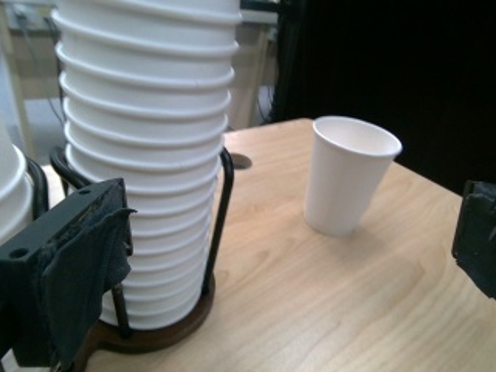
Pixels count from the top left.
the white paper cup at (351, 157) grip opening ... 7.0 cm
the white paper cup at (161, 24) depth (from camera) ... 13.4 cm
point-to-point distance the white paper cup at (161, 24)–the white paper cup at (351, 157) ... 21.8 cm
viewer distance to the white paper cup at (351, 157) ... 30.8 cm
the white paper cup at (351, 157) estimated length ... 12.8 cm
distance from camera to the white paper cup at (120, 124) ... 15.2 cm
